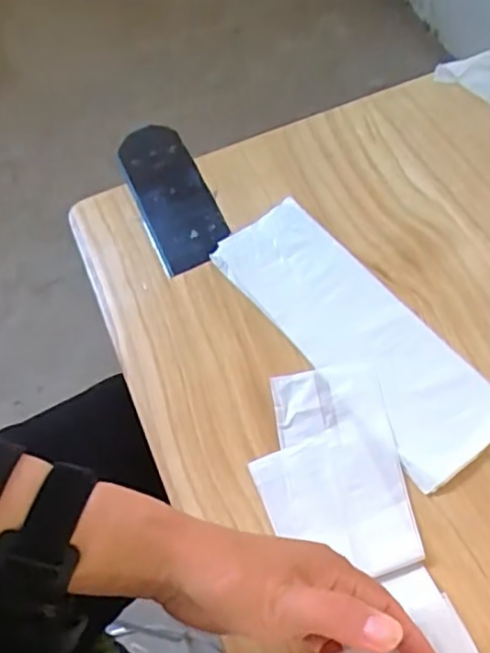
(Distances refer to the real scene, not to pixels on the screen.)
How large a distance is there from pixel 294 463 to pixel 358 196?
0.239 meters

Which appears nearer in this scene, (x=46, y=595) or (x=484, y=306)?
(x=46, y=595)

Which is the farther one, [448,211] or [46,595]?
[448,211]

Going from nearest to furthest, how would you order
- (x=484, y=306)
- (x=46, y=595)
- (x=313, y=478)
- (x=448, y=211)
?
(x=46, y=595) < (x=313, y=478) < (x=484, y=306) < (x=448, y=211)

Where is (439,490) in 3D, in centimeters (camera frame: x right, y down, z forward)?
(12.6, 10.6, 39.0)

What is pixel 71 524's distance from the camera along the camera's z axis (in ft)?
0.958

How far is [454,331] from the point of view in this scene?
1.471ft

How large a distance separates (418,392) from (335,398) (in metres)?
0.058

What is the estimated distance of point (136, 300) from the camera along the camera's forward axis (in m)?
0.508

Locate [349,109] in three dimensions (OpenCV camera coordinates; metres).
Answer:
(0.096, -0.196, 0.572)

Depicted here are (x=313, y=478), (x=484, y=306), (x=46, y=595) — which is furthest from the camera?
(x=484, y=306)

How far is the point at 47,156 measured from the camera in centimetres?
132.6

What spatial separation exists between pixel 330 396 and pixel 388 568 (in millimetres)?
121

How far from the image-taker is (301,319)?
47.3 centimetres

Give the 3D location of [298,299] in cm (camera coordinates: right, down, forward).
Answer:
(4.2, -2.0, 48.1)

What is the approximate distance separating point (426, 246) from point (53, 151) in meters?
1.015

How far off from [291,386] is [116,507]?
7.01 inches

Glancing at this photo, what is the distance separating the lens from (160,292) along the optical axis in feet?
1.671

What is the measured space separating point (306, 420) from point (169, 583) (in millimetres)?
170

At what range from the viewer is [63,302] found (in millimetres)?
1193

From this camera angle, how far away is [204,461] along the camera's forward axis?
0.422m

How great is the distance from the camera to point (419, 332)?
0.448 m

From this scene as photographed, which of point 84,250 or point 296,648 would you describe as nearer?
point 296,648
